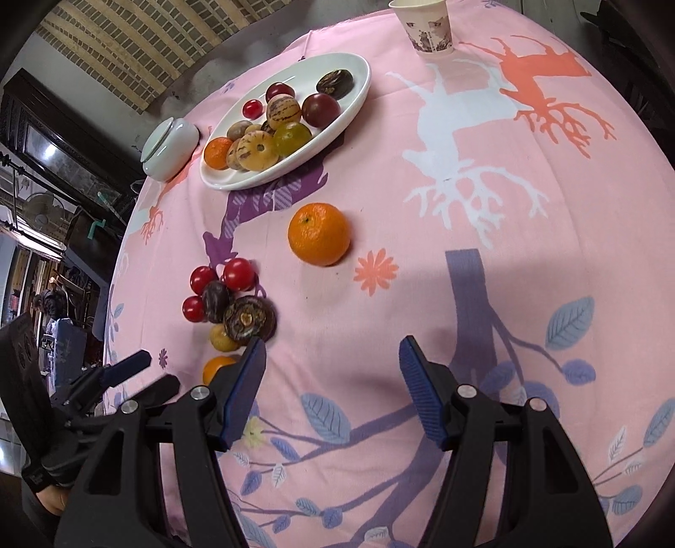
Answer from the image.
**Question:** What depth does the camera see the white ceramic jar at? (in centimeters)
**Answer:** Estimated at 36.6 centimeters.

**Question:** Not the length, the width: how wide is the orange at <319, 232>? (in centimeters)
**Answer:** I'd estimate 4.5 centimeters.

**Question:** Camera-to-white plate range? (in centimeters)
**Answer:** About 30.2 centimeters.

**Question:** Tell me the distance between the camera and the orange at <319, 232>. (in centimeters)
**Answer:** Maybe 17.4 centimeters.

